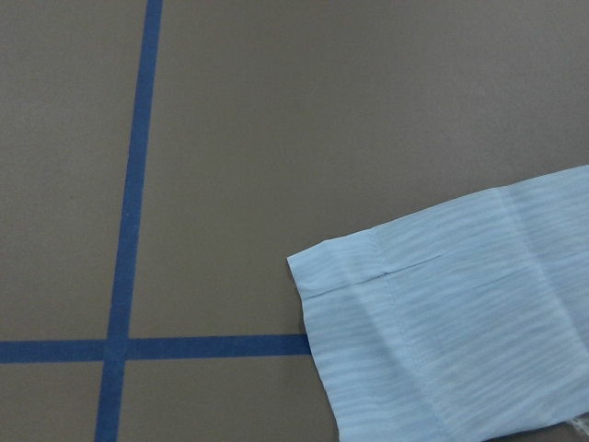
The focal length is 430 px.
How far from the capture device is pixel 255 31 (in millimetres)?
280

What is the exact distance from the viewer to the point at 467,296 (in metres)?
0.228

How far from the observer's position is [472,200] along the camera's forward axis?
24.7cm

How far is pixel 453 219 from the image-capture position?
0.798ft

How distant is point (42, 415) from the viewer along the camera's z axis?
0.636 ft

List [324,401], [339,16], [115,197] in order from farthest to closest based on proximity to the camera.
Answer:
[339,16]
[115,197]
[324,401]

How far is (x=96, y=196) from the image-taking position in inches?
9.14

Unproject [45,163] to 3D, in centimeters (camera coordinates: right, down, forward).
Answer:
(-13.8, -3.3, 23.6)

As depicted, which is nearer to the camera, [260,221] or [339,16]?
[260,221]

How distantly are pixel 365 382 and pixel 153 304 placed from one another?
11.2 cm

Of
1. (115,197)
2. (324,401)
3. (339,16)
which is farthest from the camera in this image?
(339,16)

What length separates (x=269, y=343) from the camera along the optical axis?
0.698ft

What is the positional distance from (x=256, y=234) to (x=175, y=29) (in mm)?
149

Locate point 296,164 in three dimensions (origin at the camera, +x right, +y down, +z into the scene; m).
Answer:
(0.001, -0.034, 0.249)

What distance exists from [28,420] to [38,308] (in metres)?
0.051

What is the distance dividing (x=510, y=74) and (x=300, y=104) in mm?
144

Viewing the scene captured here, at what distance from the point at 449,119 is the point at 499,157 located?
0.038 meters

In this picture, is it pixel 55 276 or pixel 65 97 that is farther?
pixel 65 97

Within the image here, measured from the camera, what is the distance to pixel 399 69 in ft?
0.914

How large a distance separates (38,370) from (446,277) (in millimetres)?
208

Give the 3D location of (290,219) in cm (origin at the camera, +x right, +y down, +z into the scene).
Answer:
(-0.3, -0.2, 23.7)

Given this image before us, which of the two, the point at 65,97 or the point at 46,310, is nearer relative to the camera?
the point at 46,310

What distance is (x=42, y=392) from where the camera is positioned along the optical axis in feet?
0.647
